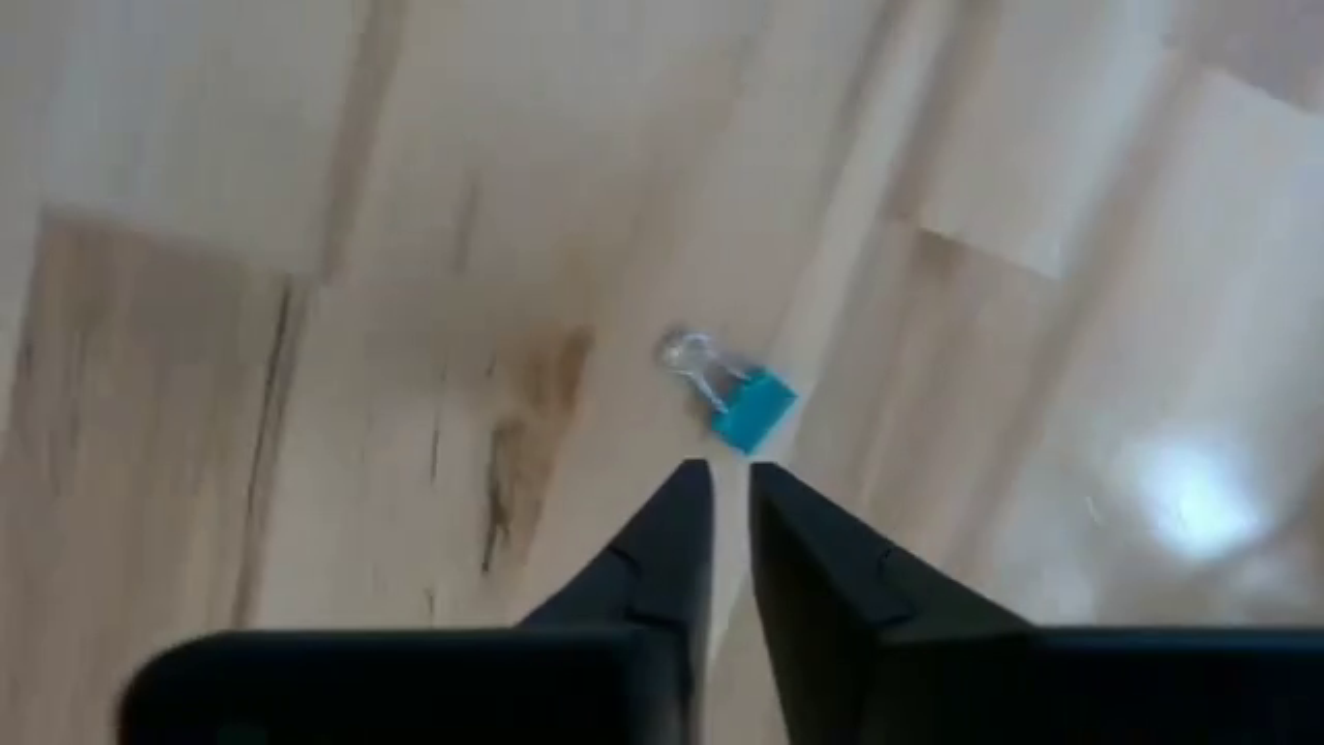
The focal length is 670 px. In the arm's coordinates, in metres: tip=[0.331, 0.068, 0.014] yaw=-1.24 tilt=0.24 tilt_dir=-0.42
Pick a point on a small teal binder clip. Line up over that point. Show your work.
Small teal binder clip: pixel (747, 394)
Spot straight below the gripper: (708, 444)
Gap right in the image ≈ 0.008 m
Gap up in the image ≈ 0.010 m
Image right, in the arm's axes = (cos(yaw), sin(yaw)) = (cos(-1.24), sin(-1.24)) = (0.325, -0.946)
Image up, in the arm's axes = (-sin(yaw), cos(yaw)) = (0.946, 0.325)
Move = gap right × image right + gap up × image up = 0.008 × (0.325, -0.946) + 0.010 × (0.946, 0.325) = (0.012, -0.004) m
Goal = tip + move = (0.331, 0.068) + (0.012, -0.004) = (0.343, 0.064) m
Length of the move = √(0.012² + (-0.004)²) = 0.013 m
Already lined up (within 0.02 m)? 0.013 < 0.02, so yes
